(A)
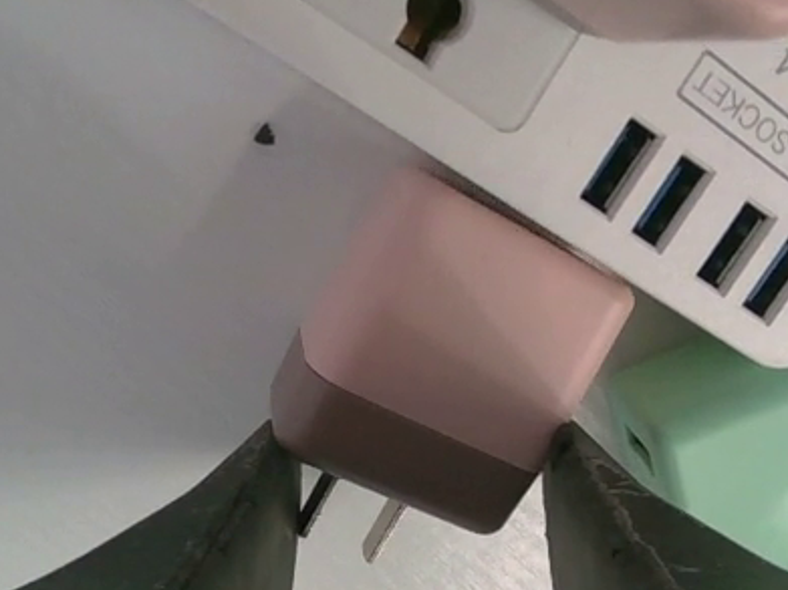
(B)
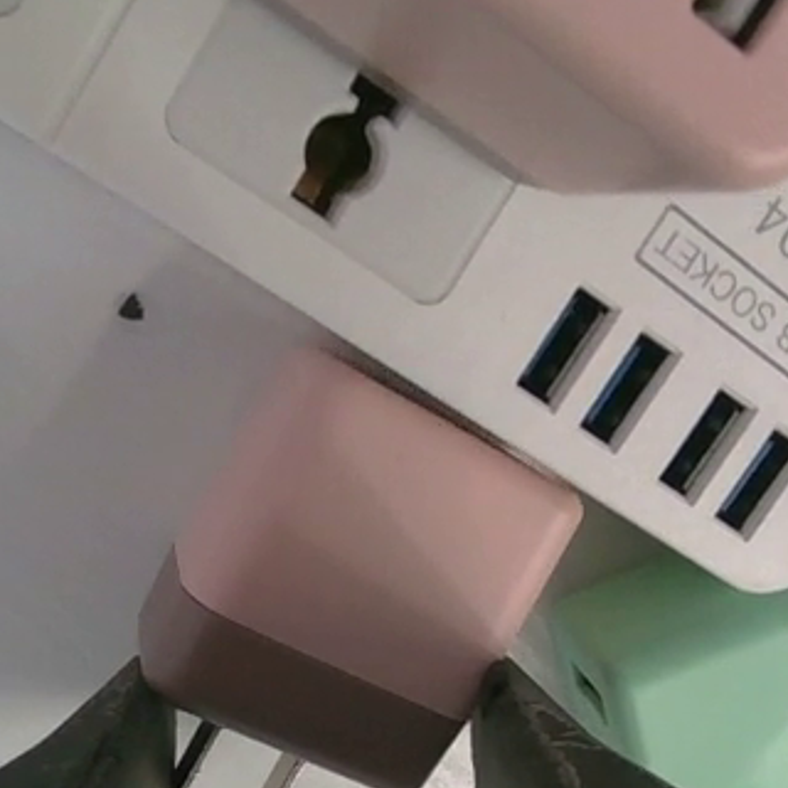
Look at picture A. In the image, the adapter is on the right.
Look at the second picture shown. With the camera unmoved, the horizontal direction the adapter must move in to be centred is left.
